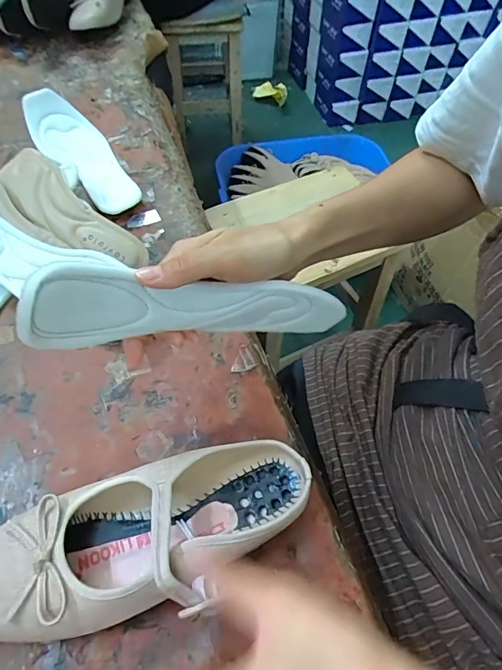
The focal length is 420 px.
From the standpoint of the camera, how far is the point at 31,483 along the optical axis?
336 millimetres

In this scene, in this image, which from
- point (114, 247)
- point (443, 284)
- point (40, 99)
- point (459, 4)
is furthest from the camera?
point (459, 4)

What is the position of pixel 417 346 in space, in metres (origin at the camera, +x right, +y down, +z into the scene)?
(0.169, 0.012, 0.427)

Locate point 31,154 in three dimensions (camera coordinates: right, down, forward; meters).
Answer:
(-0.251, -0.206, 0.481)

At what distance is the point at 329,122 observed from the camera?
5.871 ft

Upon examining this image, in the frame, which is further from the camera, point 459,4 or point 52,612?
point 459,4

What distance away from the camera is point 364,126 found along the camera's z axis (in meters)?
1.799

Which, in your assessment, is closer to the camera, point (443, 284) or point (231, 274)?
point (231, 274)

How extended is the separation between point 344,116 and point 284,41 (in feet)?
1.427

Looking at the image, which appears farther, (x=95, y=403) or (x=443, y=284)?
(x=443, y=284)

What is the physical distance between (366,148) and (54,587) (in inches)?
67.72

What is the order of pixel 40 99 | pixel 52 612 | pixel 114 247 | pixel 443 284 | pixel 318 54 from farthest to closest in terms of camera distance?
1. pixel 318 54
2. pixel 443 284
3. pixel 40 99
4. pixel 114 247
5. pixel 52 612

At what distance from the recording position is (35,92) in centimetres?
56.2

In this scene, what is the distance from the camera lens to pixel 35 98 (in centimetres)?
56.4

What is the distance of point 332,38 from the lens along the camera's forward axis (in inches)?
63.41

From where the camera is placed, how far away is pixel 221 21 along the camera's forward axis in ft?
4.146

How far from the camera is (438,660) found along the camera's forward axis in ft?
1.095

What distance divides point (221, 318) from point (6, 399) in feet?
0.708

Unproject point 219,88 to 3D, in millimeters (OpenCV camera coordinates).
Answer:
(-140, -1088, 1858)

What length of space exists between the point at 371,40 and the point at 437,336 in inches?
60.76

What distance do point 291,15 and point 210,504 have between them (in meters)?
2.079

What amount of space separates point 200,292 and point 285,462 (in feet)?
0.496

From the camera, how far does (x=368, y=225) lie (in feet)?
1.077
